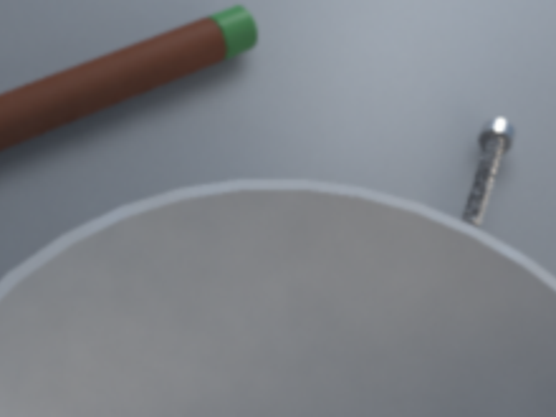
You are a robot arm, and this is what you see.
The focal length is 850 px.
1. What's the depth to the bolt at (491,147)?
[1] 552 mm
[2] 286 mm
[2] 286 mm
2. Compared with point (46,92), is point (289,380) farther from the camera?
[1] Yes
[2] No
[2] No
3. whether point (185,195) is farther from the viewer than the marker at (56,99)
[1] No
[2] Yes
[1] No
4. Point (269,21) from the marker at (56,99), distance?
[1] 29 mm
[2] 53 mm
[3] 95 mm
[3] 95 mm
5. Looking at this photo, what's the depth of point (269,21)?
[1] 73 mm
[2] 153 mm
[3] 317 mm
[3] 317 mm
